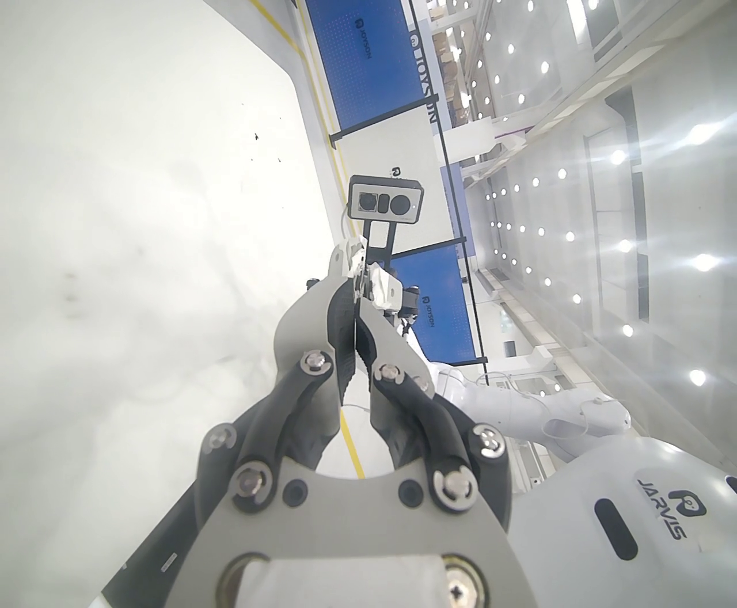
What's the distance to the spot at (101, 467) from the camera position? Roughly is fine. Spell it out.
twenty centimetres
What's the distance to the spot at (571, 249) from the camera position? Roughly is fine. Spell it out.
five hundred forty centimetres
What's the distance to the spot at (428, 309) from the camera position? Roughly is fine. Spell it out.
three hundred forty-one centimetres
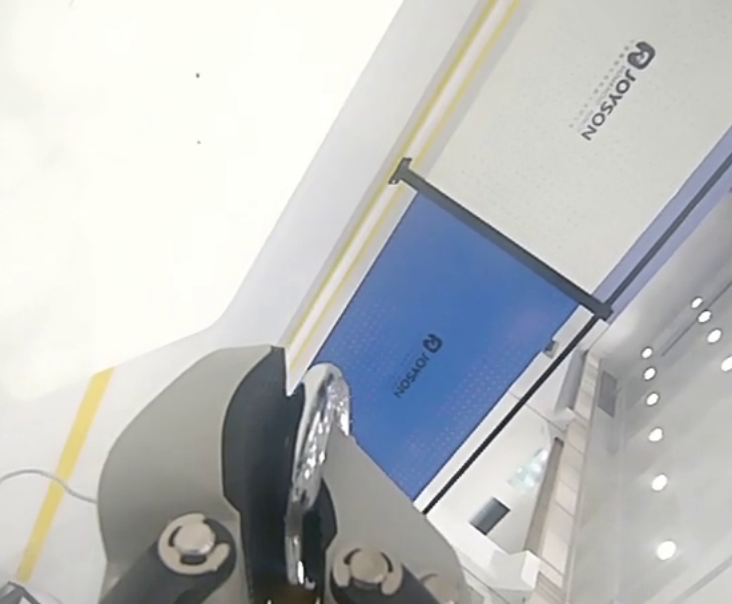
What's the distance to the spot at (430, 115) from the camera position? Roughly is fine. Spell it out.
three hundred nineteen centimetres
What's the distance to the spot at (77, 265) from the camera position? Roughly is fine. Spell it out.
forty-two centimetres
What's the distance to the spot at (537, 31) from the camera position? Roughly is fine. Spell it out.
two hundred ninety-six centimetres
